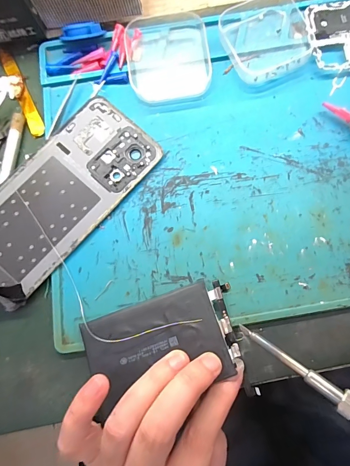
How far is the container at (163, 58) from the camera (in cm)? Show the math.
Endpoints: (167, 15), (167, 102)
Physical span: about 6.9 cm
Span in pixels = 102 - 15 = 87 px
Focal length: about 320 px
Distance = focal length * physical span / span in pixels = 320 * 6.9 / 87 = 25.4 cm
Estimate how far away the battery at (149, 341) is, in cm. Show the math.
Endpoints: (87, 360), (225, 310)
Physical span: about 9.6 cm
Span in pixels = sqrt((225 - 87)^2 + (360 - 310)^2) = 147 px
Distance = focal length * physical span / span in pixels = 320 * 9.6 / 147 = 20.9 cm
